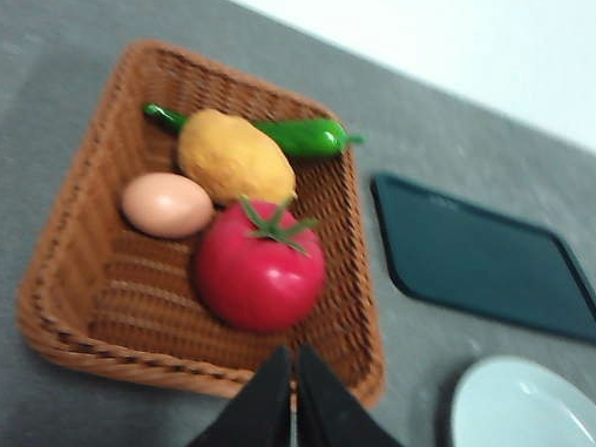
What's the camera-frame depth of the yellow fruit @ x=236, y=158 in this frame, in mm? roughly 375 mm
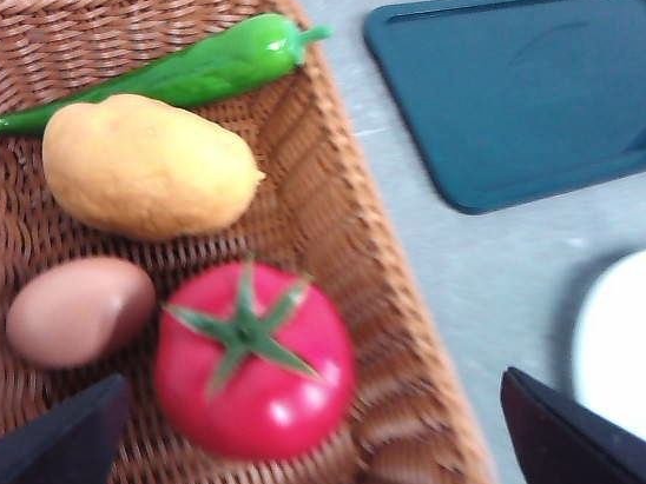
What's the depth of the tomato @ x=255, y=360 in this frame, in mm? roughly 194 mm
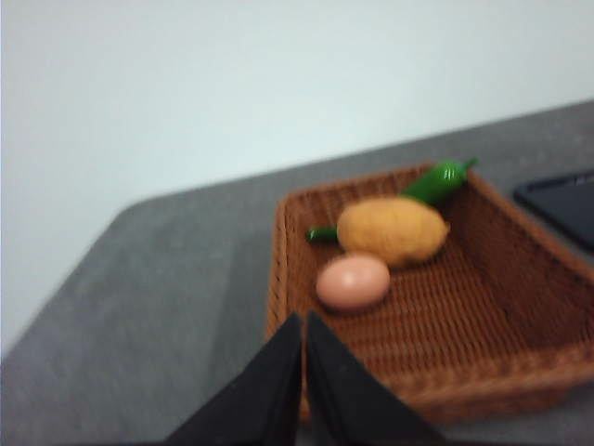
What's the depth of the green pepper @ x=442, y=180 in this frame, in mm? roughly 396 mm
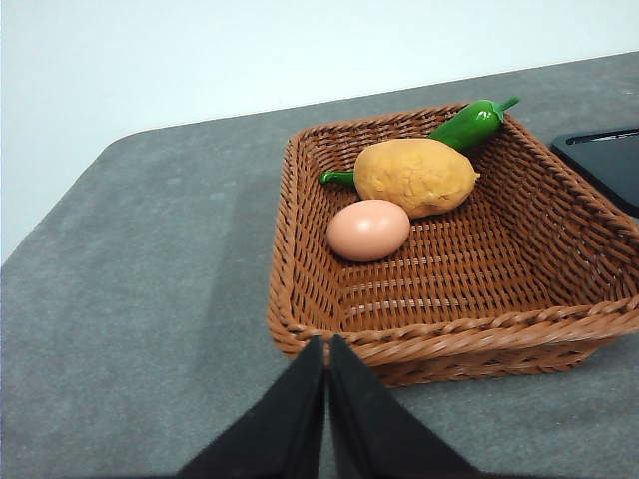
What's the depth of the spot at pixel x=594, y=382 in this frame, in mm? roughly 236 mm
